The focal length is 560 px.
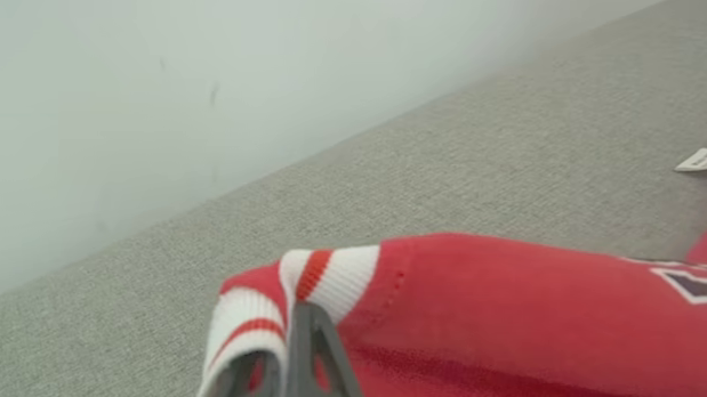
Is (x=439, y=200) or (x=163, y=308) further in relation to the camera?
(x=439, y=200)

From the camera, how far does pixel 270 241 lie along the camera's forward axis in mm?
278

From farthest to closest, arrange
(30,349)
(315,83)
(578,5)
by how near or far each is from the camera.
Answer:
(578,5), (315,83), (30,349)

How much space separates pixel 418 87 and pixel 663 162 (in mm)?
284

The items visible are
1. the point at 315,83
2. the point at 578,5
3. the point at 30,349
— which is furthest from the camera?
the point at 578,5

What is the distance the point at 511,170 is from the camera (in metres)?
0.32

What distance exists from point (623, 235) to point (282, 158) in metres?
0.30

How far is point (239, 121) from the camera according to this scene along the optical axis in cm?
46.3

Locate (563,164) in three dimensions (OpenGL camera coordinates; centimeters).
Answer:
(11.2, 1.6, -32.3)

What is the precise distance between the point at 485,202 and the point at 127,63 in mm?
265

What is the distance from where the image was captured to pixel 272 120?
48.3 cm

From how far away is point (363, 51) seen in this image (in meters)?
0.52

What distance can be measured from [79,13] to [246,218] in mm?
190

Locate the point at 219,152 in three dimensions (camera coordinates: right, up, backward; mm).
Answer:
(-111, 38, -462)

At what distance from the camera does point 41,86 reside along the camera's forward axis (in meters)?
0.36

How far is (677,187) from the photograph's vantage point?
0.964 feet

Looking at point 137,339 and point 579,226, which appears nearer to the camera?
point 137,339

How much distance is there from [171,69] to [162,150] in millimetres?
60

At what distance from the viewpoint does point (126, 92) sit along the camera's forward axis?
400 millimetres

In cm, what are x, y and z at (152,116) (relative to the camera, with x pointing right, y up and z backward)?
(-15.1, 6.2, -41.7)

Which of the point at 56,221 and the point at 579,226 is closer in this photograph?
the point at 579,226

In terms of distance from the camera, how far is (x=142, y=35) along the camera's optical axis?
1.296 feet

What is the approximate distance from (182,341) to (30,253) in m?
0.25
